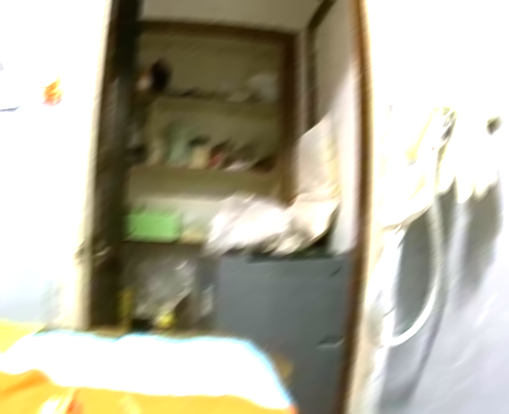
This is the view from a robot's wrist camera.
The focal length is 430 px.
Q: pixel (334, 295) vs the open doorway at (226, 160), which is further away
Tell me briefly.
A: The open doorway at (226, 160), by depth.
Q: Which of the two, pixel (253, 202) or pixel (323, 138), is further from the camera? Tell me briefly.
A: The more distant is pixel (323, 138).
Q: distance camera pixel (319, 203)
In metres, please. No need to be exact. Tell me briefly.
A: The depth is 1.8 meters.
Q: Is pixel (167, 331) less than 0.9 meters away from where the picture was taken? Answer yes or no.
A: no
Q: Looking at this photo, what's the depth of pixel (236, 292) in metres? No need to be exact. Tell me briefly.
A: It's about 1.3 meters away.
